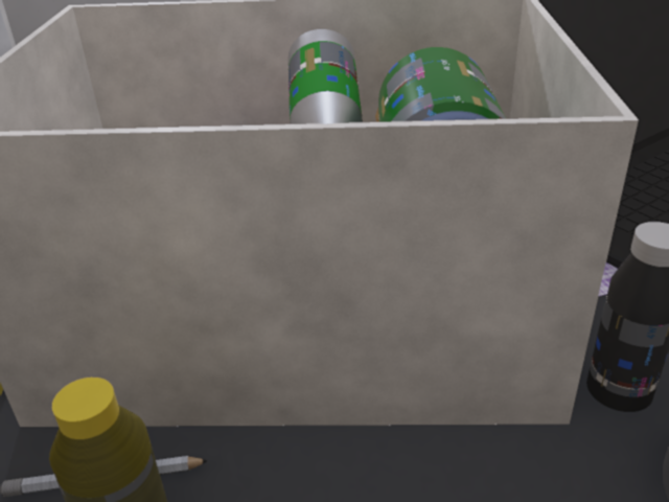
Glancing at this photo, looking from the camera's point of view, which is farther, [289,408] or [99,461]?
[289,408]

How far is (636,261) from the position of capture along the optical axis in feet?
1.376

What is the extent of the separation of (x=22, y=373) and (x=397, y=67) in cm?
33.1

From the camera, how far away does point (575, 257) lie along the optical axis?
0.385 metres

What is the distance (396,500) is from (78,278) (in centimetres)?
23.4

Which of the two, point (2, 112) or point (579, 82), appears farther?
point (2, 112)

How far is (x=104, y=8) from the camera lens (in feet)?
1.853

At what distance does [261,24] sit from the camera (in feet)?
1.865

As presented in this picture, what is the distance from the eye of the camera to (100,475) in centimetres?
34.3

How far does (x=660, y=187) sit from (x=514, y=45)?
9.53 inches

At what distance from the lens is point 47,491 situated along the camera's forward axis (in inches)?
17.04

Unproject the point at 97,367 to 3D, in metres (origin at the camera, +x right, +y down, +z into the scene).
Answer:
(-0.154, 0.076, 0.443)

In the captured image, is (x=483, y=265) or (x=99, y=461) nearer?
(x=99, y=461)

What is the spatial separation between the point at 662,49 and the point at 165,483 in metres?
0.692

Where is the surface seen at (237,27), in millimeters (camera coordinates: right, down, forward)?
(-81, -187, 571)

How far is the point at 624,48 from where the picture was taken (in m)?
0.732

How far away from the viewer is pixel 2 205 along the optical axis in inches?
14.79
